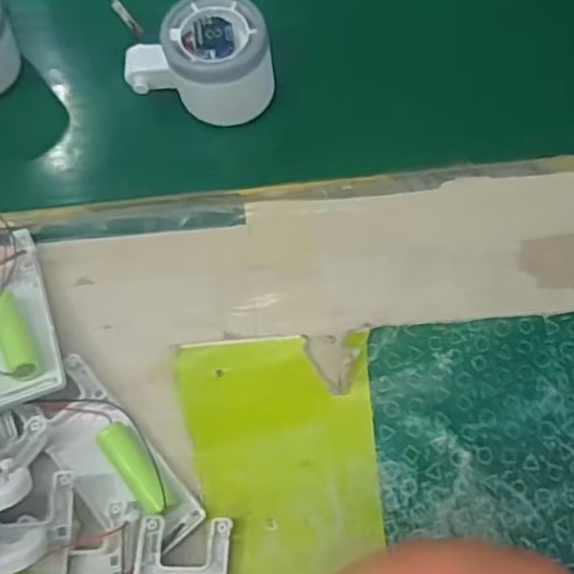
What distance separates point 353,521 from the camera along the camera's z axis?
12.21 inches

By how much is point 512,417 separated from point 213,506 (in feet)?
0.494

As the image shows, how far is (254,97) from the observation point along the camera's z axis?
419 mm

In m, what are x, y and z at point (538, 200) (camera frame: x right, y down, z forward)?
(0.140, -0.048, 0.366)

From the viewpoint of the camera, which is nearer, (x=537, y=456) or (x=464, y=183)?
(x=537, y=456)

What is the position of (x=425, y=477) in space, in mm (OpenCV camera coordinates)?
(66, 91, 315)

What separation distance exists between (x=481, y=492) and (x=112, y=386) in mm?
188

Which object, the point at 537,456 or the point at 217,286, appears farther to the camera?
the point at 217,286

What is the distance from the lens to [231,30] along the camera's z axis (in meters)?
0.396

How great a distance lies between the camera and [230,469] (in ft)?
1.075

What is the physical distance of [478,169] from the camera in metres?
0.388

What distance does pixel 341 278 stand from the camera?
36.2 cm

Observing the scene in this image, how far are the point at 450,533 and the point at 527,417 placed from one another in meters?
0.068

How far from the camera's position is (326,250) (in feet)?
1.211

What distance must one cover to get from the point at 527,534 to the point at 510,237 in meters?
0.155

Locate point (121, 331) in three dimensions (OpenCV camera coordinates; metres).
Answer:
(-0.085, 0.023, 0.361)

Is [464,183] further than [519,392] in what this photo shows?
Yes

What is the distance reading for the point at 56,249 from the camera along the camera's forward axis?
0.380m

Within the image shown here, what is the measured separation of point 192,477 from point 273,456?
3.9 cm

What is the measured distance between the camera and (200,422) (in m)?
0.336

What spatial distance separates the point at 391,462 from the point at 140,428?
124mm
